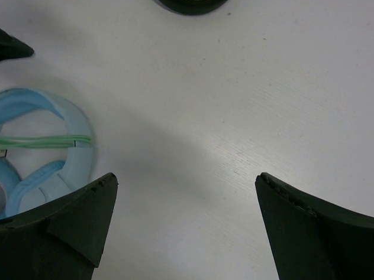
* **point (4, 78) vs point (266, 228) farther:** Point (4, 78)
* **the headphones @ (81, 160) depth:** 334 millimetres
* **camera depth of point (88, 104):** 371 millimetres
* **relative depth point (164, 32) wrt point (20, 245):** 308 millimetres
